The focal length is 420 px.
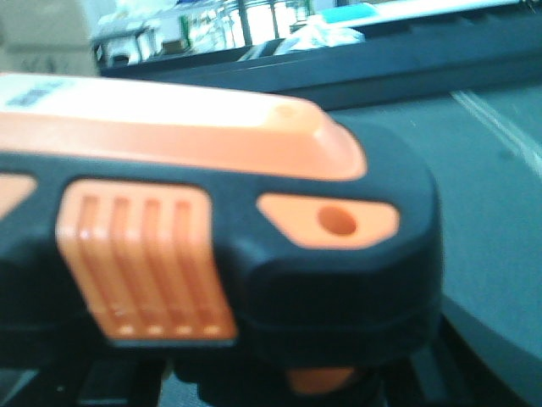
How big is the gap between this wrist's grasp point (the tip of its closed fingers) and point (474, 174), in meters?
0.359

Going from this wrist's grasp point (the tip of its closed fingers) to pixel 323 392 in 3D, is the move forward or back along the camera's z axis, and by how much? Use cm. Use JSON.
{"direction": "back", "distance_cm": 4.6}

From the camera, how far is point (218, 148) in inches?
2.69

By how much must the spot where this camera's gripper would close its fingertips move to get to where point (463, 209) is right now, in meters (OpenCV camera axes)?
(0.167, -0.015, 0.245)

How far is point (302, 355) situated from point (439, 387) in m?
0.025

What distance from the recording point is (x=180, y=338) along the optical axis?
0.065m

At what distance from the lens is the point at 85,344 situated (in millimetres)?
65

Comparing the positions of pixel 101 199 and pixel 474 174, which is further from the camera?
pixel 474 174

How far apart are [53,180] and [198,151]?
0.021 m

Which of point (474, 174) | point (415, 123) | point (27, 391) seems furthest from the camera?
point (415, 123)

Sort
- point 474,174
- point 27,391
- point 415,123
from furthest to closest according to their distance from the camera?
point 415,123 → point 474,174 → point 27,391

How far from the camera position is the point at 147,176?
2.49 inches

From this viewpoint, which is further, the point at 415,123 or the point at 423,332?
the point at 415,123

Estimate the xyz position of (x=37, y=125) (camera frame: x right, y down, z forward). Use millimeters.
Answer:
(-39, -11, 70)

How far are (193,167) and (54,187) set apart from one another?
2.0cm

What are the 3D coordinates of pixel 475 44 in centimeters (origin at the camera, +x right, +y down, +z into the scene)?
(28.4, -20.5, 58.4)

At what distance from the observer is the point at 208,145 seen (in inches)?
2.70

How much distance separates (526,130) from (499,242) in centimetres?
22.8

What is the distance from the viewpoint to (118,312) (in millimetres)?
62

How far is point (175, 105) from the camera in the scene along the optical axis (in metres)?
0.080

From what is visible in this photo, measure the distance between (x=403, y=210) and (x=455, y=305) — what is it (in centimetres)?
3.9

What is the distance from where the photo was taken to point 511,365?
68mm

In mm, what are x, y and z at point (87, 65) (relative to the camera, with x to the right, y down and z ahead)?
(-399, -275, 916)

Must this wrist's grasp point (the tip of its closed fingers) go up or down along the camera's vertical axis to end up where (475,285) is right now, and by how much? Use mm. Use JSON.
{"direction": "down", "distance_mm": 33}

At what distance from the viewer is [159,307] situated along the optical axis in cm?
6.2

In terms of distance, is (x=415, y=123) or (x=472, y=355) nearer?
(x=472, y=355)
